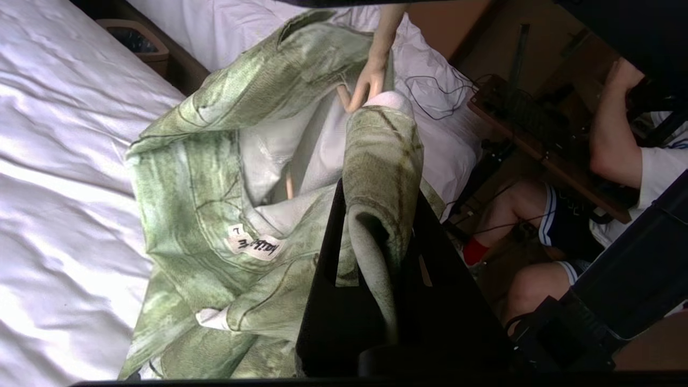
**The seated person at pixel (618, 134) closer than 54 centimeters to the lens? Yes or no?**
No

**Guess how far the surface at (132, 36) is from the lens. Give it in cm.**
127.2 centimeters

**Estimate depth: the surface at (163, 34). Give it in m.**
1.310 meters

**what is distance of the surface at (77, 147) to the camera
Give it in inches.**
19.1 inches

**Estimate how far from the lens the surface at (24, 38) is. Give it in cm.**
57.6 centimeters

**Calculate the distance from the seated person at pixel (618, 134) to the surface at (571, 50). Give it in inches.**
135.9 inches

